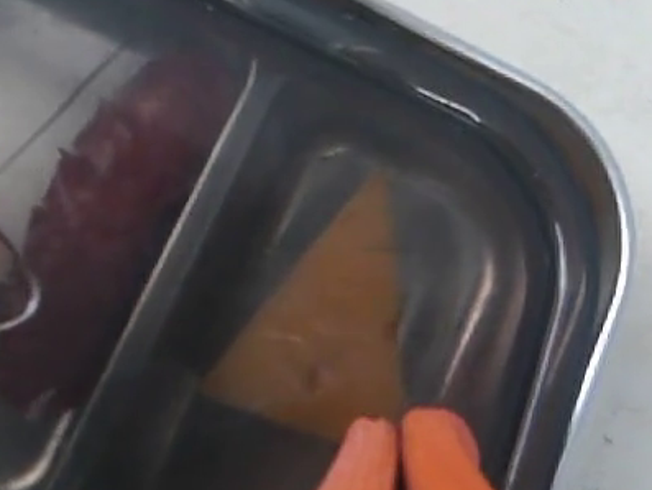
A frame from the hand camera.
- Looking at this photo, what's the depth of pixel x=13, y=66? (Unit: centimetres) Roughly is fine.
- That's 21 cm.
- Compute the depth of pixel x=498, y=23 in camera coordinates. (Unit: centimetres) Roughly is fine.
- Its depth is about 23 cm.
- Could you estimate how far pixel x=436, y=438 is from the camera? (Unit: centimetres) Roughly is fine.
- That's 10 cm.
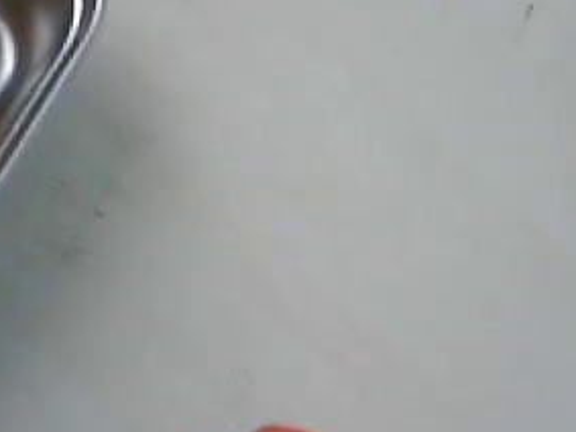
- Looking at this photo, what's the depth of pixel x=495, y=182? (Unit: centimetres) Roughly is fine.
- That's 42 cm.
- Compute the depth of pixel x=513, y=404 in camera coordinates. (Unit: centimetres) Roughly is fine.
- Its depth is about 40 cm.
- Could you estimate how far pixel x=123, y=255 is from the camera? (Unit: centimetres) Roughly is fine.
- That's 34 cm.
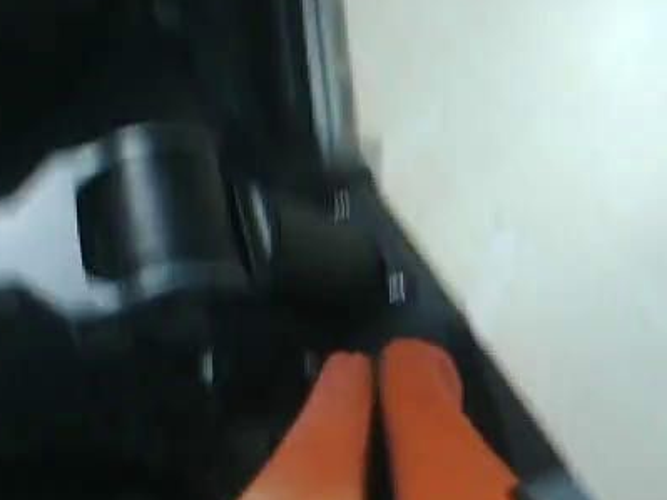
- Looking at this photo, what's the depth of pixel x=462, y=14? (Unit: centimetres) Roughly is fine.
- That's 50 cm.
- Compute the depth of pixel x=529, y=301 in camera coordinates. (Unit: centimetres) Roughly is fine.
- Its depth is about 41 cm.
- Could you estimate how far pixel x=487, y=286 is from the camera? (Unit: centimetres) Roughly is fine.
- That's 43 cm.
